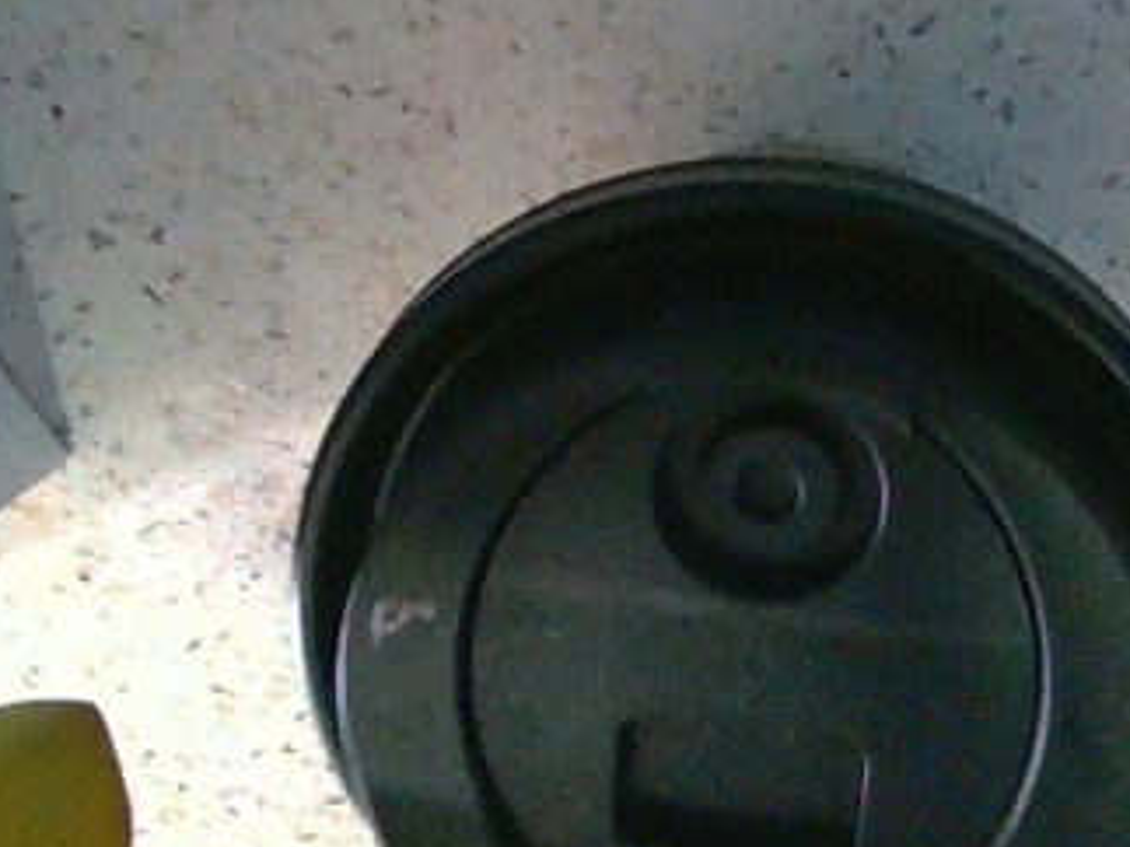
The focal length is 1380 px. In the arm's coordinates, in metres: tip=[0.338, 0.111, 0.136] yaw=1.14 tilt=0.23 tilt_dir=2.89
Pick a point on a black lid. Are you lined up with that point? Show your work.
Black lid: at (771, 579)
Where the gripper would land: (800, 621)
Offset right in the picture: about -0.003 m
Offset up in the picture: about 0.003 m
Picture right, in the arm's axes = (cos(yaw), sin(yaw)) = (cos(1.14), sin(1.14)) = (0.418, 0.909)
Picture up, in the arm's axes = (-sin(yaw), cos(yaw)) = (-0.909, 0.418)
Move = offset right * picture right + offset up * picture up = -0.003 * (0.418, 0.909) + 0.003 * (-0.909, 0.418) = (-0.004, -0.001) m
Target = tip + move = (0.338, 0.111) + (-0.004, -0.001) = (0.334, 0.110) m
Length of the move = sqrt((-0.004)^2 + (-0.001)^2) = 0.004 m
Lined up (within 0.02 m)? 0.004 < 0.02, so yes
